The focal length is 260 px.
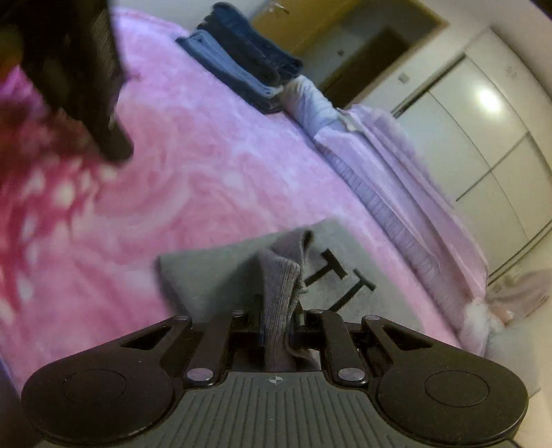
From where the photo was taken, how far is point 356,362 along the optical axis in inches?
2.45

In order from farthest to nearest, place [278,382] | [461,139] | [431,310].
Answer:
[461,139] > [431,310] > [278,382]

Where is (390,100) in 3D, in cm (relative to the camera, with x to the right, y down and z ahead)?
(91.8, -114.4, 173.7)

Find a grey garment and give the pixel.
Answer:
(207, 272)

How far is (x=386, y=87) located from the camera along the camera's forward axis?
171.7cm

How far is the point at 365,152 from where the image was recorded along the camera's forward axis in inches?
25.95

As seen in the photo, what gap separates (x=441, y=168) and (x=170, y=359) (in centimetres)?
223.5

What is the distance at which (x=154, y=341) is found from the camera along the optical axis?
75 millimetres

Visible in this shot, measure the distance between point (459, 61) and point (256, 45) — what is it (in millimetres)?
2182

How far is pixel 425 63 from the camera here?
1532 millimetres

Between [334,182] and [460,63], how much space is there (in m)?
2.217

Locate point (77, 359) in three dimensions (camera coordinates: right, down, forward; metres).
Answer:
(-0.057, 0.034, 0.050)

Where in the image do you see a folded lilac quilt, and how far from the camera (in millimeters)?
[397, 172], 645 millimeters

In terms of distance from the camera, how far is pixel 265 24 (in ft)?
4.525

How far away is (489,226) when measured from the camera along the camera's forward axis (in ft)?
5.323

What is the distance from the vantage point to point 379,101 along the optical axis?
5.834ft

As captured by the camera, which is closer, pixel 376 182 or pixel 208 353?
pixel 208 353

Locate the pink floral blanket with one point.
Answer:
[207,155]

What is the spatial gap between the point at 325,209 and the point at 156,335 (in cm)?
34.1

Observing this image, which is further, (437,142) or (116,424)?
(437,142)
